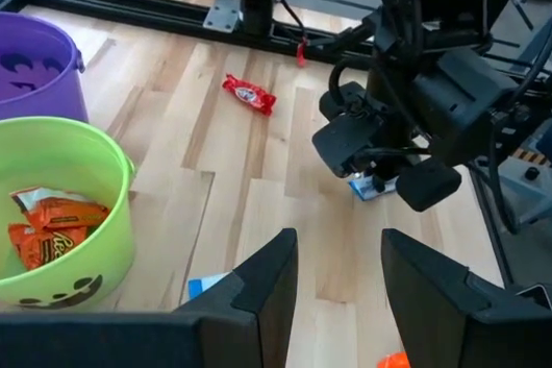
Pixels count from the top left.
(1) With the photo rotated by one half turn, is the green cup at x=49, y=152 to the right or left of the red candy at x=246, y=91?
a: right
b: left
Solution: a
(2) If a flash went off at the camera, which object would its light reach last, the green cup at x=49, y=152 or the red candy at x=246, y=91?
a: the red candy
b: the green cup
Solution: a
(3) Rotate the picture 90 degrees anticlockwise: which edge, top or bottom, is the green cup at x=49, y=152 now closer to?
a: bottom
b: top
Solution: a
(4) If the green cup at x=49, y=152 were moved to exactly where the red candy at x=246, y=91 is, would it look smaller in the photo?
a: yes
b: no
Solution: a
